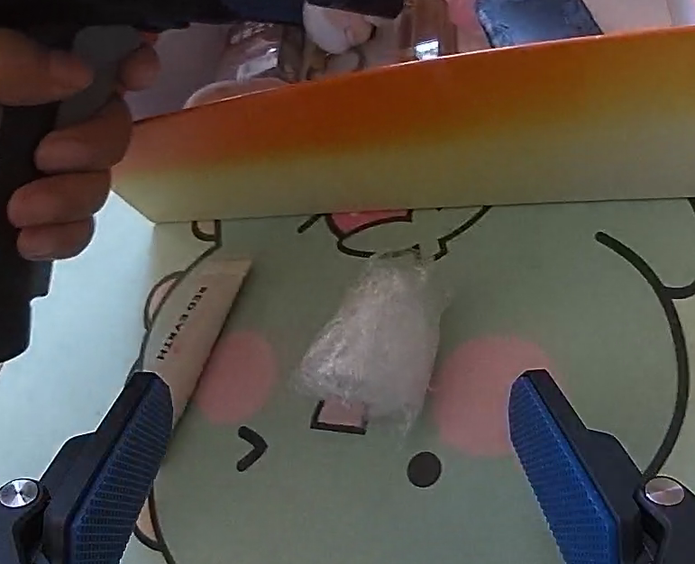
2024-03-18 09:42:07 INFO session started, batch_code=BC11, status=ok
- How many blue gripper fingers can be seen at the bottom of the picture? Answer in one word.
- Two
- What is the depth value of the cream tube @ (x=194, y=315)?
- 208 mm
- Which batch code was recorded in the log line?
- The log line recorded the batch code BC11.
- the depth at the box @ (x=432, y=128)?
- 145 mm
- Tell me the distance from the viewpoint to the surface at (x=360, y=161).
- 168 mm
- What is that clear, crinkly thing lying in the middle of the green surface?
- It is a bundle of clear plastic wrapping that looks like bubble wrap.
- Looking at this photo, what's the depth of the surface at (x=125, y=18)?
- 125 mm
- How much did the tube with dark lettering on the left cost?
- Can't tell from the photo.
